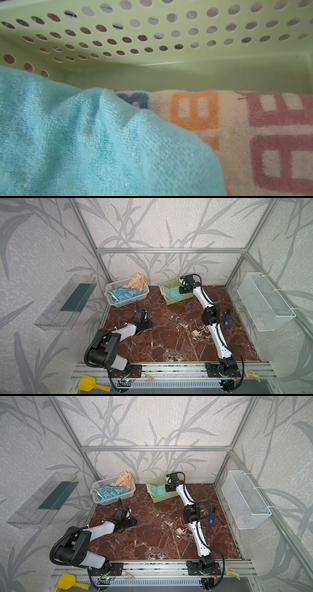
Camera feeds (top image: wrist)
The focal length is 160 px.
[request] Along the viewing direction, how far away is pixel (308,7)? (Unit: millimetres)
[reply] 100 millimetres
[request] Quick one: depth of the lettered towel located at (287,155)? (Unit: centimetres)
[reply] 8.9 centimetres
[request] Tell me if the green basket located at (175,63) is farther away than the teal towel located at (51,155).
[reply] Yep
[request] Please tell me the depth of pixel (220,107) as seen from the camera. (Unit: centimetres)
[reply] 11.9 centimetres
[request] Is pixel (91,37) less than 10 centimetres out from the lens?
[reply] Nope
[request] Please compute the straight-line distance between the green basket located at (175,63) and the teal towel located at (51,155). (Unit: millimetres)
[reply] 126 millimetres
